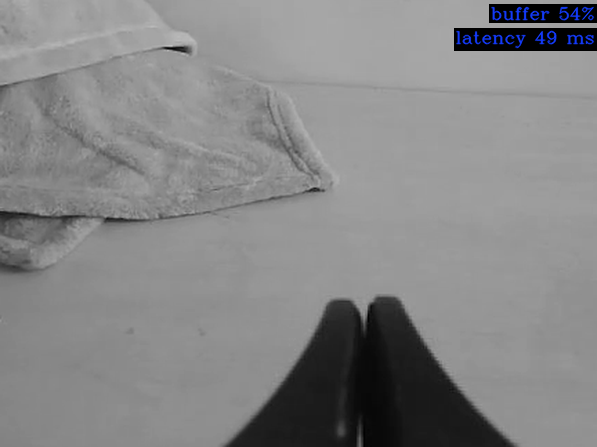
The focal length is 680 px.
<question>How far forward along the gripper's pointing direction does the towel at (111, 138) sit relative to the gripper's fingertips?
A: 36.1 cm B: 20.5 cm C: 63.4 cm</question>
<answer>A</answer>
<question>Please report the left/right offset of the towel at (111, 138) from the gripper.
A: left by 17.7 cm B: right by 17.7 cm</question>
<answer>A</answer>
